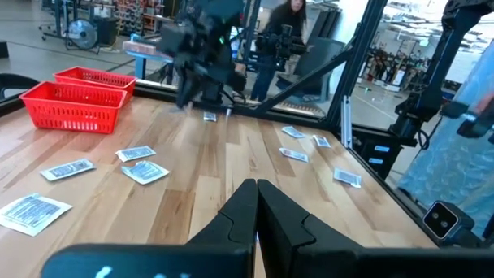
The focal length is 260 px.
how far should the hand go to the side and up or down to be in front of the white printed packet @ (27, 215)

Roughly 243 mm left and 113 mm down.

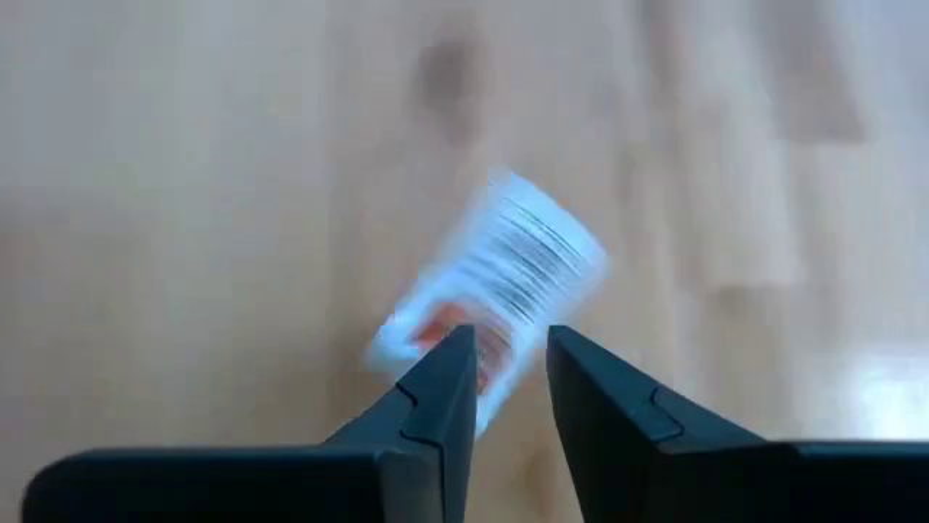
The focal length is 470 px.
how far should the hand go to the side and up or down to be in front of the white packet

Roughly 4 mm right and 11 mm up.

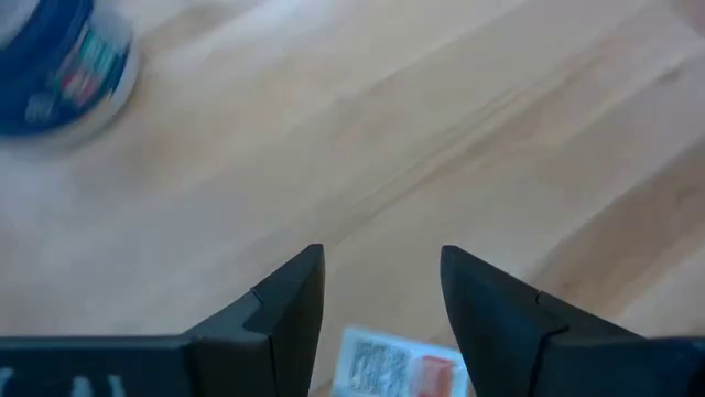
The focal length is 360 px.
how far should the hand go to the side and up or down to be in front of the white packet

Roughly 7 mm right and 78 mm down.

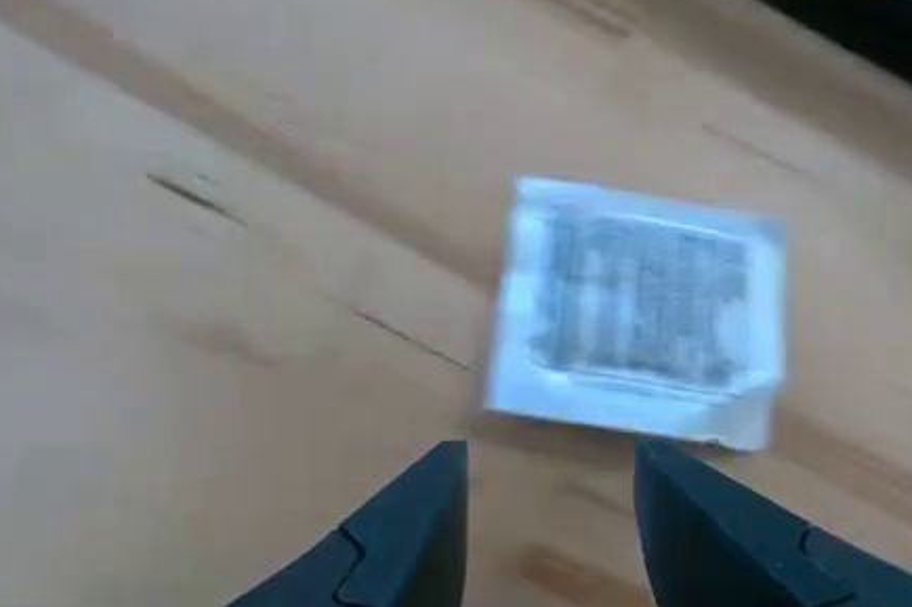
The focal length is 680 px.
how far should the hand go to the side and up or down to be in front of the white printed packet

Roughly 17 mm right and 13 mm up.

